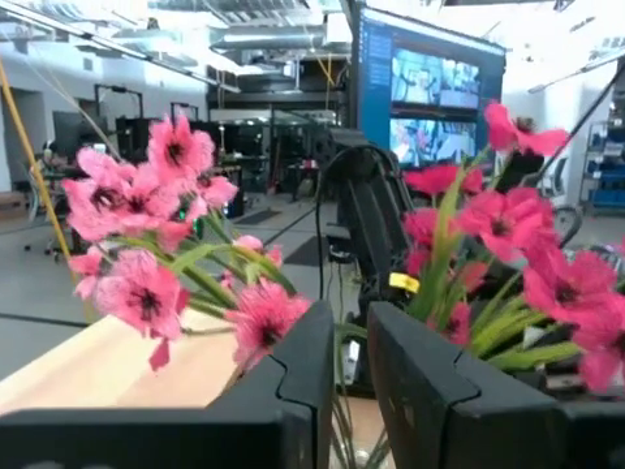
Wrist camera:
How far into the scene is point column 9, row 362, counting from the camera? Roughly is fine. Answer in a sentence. I'd say 88 inches.
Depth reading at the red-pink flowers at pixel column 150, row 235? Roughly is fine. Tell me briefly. About 8 inches.
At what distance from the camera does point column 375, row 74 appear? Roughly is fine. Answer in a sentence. It's 38 inches away.
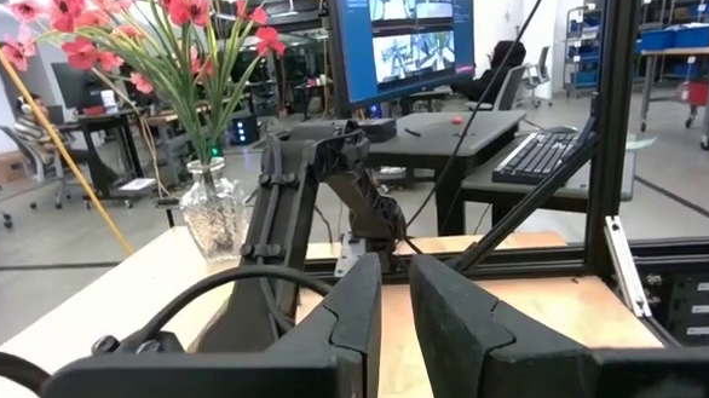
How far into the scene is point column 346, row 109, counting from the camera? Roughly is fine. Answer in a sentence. I'd say 40 inches.
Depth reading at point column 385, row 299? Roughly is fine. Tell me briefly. About 25 inches.
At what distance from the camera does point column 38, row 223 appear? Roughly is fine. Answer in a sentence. It's 147 inches away.
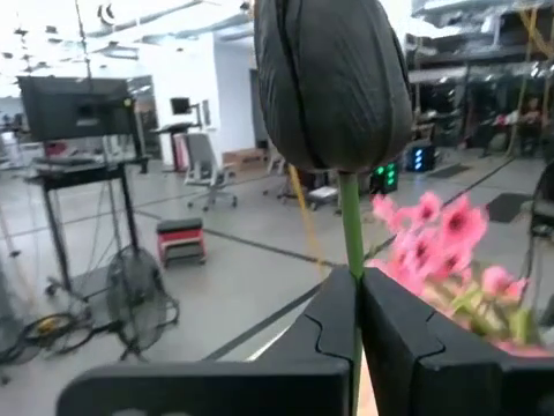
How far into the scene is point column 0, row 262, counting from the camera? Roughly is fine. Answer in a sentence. I'd say 88 inches.
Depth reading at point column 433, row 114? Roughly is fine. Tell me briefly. About 217 inches.
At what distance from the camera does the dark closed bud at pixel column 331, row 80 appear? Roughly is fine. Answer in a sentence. It's 3 inches away.
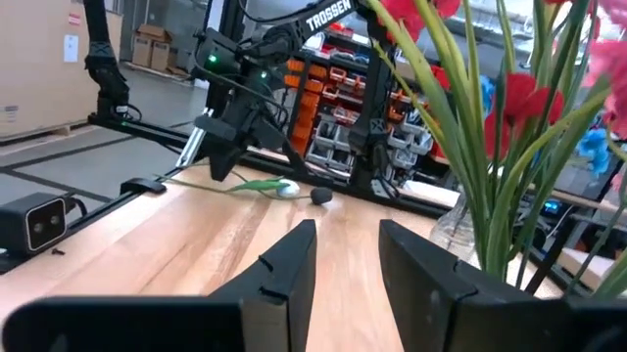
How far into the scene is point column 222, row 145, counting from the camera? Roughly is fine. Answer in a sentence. I'd say 20 inches.
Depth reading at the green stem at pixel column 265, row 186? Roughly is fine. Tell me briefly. About 24 inches.
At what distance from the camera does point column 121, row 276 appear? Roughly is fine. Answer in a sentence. It's 12 inches away.
